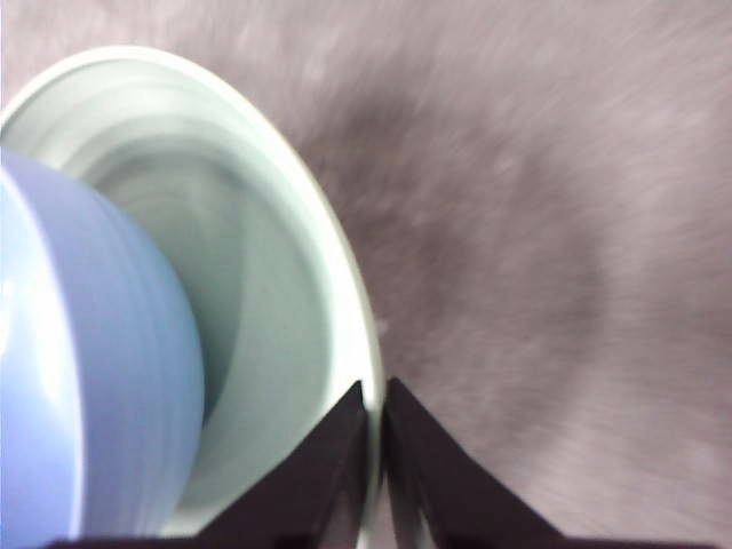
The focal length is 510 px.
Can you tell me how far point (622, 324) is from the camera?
7.24 inches

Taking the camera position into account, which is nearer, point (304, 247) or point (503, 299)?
point (304, 247)

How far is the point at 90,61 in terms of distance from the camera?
153 mm

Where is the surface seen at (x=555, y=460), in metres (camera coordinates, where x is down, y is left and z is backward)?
(0.066, -0.064, -0.183)

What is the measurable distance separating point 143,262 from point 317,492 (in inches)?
2.93

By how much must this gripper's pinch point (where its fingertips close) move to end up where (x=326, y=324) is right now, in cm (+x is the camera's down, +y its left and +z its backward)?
(-1.6, 1.4, -1.6)

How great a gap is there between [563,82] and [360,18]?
0.121 metres

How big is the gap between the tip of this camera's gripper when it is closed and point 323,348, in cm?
2.4

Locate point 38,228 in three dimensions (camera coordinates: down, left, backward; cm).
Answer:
(-0.9, 6.5, -10.0)

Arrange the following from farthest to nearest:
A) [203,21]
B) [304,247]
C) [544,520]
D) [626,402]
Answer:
[203,21] > [626,402] > [304,247] > [544,520]

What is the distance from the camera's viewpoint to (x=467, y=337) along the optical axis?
206 mm

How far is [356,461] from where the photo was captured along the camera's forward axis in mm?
94

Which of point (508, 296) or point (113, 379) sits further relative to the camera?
point (508, 296)

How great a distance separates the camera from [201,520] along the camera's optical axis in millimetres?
155

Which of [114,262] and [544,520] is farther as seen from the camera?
[114,262]

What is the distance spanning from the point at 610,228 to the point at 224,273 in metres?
0.140

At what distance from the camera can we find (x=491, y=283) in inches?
8.19

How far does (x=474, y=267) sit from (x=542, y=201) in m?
0.038

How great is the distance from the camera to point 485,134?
0.228 meters

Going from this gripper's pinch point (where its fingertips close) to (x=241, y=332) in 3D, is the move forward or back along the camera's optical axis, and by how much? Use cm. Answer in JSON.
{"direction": "forward", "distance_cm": 3.1}

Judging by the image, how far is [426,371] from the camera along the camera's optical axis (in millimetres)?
209

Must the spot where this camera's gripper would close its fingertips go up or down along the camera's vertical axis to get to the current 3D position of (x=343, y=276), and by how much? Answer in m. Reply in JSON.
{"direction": "up", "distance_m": 0.029}

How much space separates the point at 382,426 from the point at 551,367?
0.340ft

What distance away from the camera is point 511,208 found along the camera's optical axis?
0.213 meters

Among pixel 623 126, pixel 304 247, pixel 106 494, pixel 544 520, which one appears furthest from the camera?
pixel 623 126

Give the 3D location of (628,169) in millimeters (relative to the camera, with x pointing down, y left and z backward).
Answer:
(-39, -96, -197)

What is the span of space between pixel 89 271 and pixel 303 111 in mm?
197
